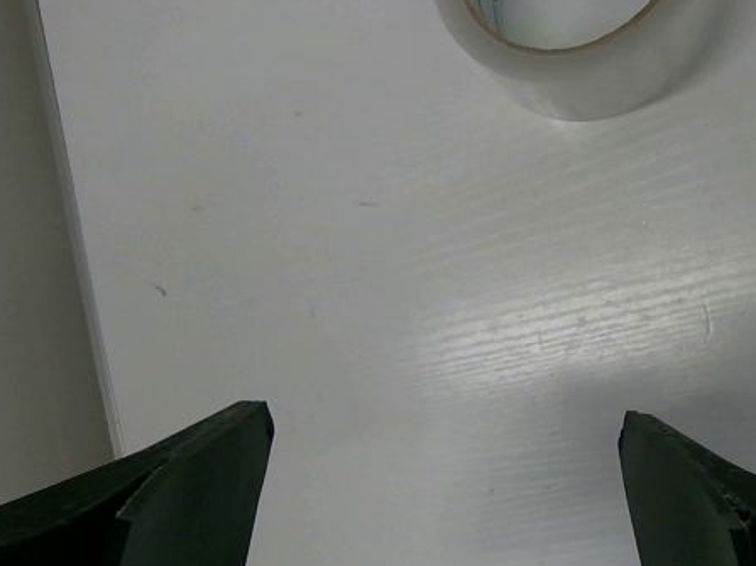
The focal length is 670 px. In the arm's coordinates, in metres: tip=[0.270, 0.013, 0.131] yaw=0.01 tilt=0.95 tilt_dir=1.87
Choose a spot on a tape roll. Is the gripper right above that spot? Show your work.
Tape roll: pixel (608, 76)
Spot straight below the gripper: (566, 395)
Offset right in the image: about 0.022 m
Offset up in the image: about 0.109 m
Image right, in the arm's axes = (cos(yaw), sin(yaw)) = (cos(0.01), sin(0.01)) = (1.000, 0.010)
Image up, in the arm's axes = (-sin(yaw), cos(yaw)) = (-0.010, 1.000)
Move = offset right * image right + offset up * image up = 0.022 * (1.000, 0.010) + 0.109 * (-0.010, 1.000) = (0.021, 0.109) m
New position = tip + move = (0.270, 0.013) + (0.021, 0.109) = (0.291, 0.122) m
Length of the move = sqrt(0.021^2 + 0.109^2) = 0.111 m
Lined up (within 0.02 m)? 0.111 >= 0.02, so no
